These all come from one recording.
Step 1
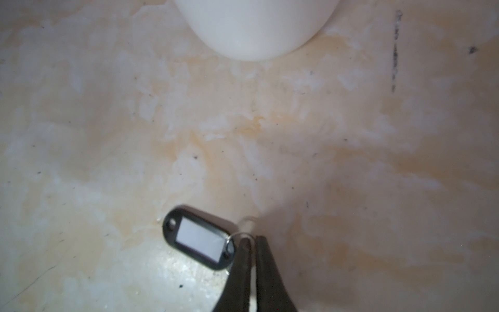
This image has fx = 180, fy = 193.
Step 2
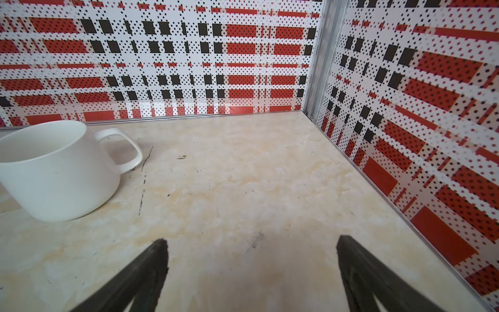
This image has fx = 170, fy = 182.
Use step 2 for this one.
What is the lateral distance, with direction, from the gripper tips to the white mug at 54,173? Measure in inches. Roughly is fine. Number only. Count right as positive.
-8

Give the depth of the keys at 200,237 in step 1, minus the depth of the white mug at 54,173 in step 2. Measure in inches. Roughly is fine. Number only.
-3

